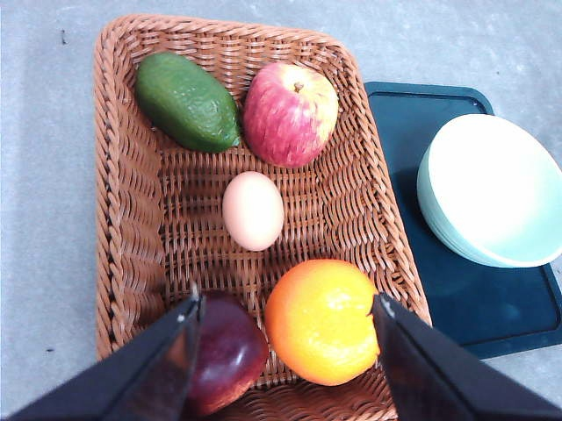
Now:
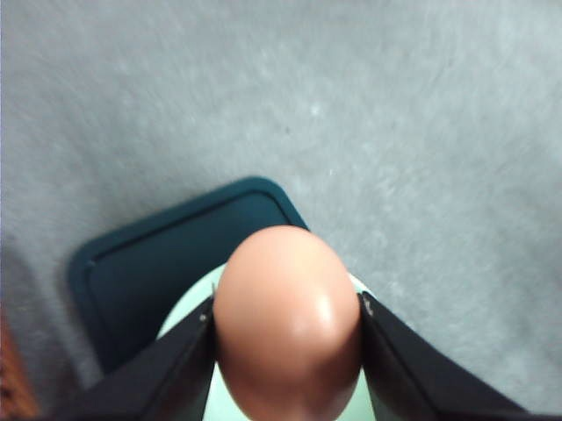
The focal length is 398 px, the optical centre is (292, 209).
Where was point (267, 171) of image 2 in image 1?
[479, 92]
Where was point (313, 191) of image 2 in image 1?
[507, 118]
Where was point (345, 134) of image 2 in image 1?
[537, 92]
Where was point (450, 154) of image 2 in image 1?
out of view
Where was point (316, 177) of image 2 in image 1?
[511, 110]
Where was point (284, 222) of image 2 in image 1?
hidden
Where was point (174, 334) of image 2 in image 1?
on the gripper
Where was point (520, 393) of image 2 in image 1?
out of view
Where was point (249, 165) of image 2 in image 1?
[469, 83]
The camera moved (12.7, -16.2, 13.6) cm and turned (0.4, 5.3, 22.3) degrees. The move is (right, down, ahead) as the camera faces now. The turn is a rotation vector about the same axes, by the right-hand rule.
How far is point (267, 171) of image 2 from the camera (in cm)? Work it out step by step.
In image 1: (479, 92)
Lens distortion: small
Without the rotation = (479, 92) rotated by (-0.4, -5.3, -22.3) degrees = (381, 46)
Parallax in y = 46 - 171 = -125 px
Pixels from centre = 46 - 209 = -163 px
Depth = (focal length * move down - pixels from centre * move ahead) / parallax = (398 * (-16.2) - (-163) * 13.6) / (-125) = (-6447.6 - (-2216.8)) / (-125) = -4230.8 / (-125) = 33.8 cm
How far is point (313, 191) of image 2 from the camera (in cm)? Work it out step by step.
In image 1: (507, 118)
Lens distortion: small
Without the rotation = (507, 118) rotated by (-0.4, -5.3, -22.3) degrees = (415, 60)
Parallax in y = 60 - 191 = -131 px
Pixels from centre = 60 - 209 = -149 px
Depth = (focal length * move down - pixels from centre * move ahead) / parallax = (398 * (-16.2) - (-149) * 13.6) / (-131) = (-6447.6 - (-2026.4)) / (-131) = -4421.2 / (-131) = 33.7 cm
